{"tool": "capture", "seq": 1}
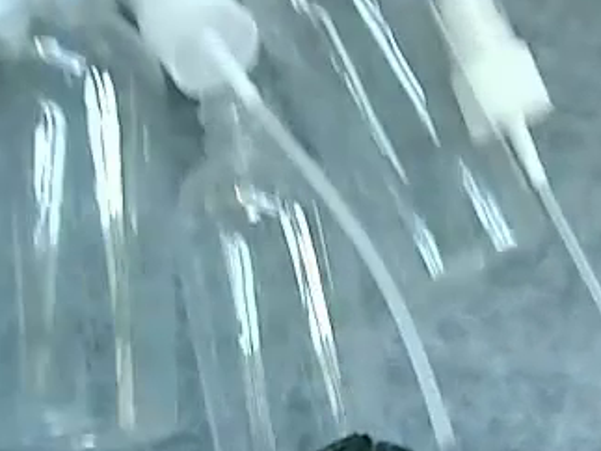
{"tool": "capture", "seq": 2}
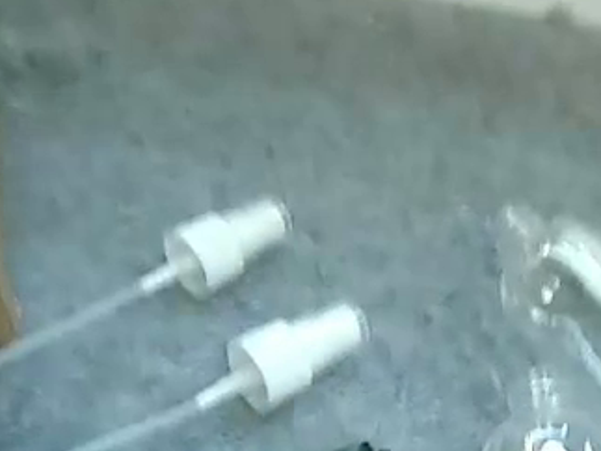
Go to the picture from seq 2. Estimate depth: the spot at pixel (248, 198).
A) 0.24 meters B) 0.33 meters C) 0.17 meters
B
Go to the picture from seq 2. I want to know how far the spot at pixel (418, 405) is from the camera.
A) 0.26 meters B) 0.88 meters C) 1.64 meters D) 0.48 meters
A
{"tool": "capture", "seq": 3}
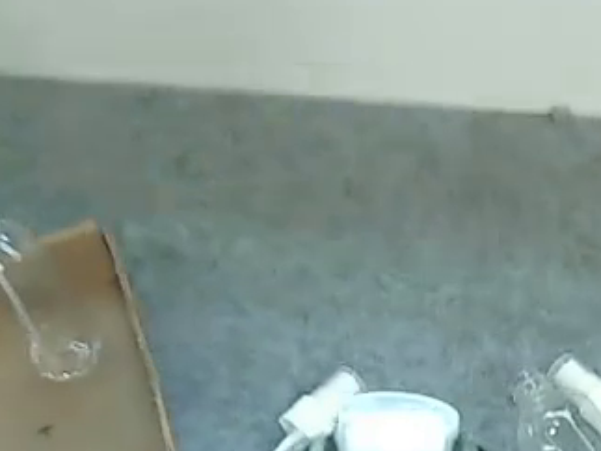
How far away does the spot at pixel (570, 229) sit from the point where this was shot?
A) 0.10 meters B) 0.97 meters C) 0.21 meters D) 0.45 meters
D
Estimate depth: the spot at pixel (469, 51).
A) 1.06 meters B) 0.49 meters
B
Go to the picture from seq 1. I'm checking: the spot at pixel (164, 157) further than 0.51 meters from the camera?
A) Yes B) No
B
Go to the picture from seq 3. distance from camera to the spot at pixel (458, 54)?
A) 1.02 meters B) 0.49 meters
B
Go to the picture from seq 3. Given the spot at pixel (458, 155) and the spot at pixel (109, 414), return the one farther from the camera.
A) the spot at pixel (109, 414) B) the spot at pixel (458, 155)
B
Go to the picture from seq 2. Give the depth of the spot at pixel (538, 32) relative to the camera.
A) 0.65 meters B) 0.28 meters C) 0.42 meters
C
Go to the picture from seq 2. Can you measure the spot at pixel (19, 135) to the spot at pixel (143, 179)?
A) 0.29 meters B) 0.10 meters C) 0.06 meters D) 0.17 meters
C
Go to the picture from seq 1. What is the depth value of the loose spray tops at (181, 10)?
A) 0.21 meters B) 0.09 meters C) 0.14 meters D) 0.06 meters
A
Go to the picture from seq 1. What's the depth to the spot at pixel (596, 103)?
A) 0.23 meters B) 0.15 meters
A
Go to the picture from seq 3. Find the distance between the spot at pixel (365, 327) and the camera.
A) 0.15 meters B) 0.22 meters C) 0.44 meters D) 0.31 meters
C
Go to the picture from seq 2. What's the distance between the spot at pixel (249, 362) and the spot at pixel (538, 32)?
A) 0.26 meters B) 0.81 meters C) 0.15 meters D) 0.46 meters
A
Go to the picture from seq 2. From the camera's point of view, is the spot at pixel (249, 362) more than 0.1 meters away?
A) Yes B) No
A
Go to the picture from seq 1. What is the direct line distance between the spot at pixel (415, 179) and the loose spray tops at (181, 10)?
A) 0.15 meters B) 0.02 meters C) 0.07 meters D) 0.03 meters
C
